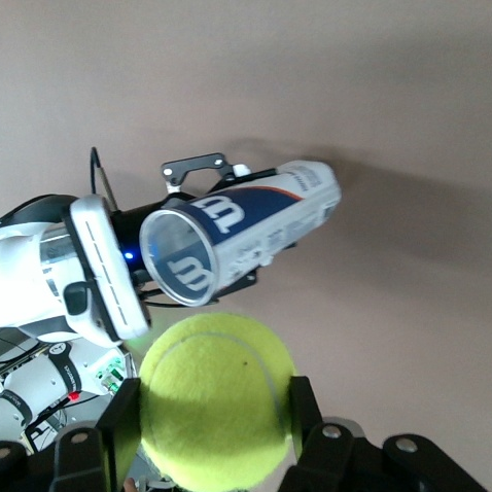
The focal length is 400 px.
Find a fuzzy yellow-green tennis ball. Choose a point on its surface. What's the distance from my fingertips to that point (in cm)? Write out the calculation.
Where the fingertips would meet: pixel (215, 393), depth ≈ 16.4 cm
Fuzzy yellow-green tennis ball: pixel (215, 375), depth ≈ 13.9 cm
Ahead = object depth − fingertip depth = 13.9 − 16.4 = -2.5 cm
Right of the fingertips ≈ 0.2 cm
Down from the fingertips ≈ -1.6 cm
Total distance = √(ahead² + right² + down²) = √((-2.5)² + 0.2² + (-1.6)²) = 3.0 cm
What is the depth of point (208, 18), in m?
0.449
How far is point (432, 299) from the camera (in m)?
0.421
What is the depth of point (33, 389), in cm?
87.1
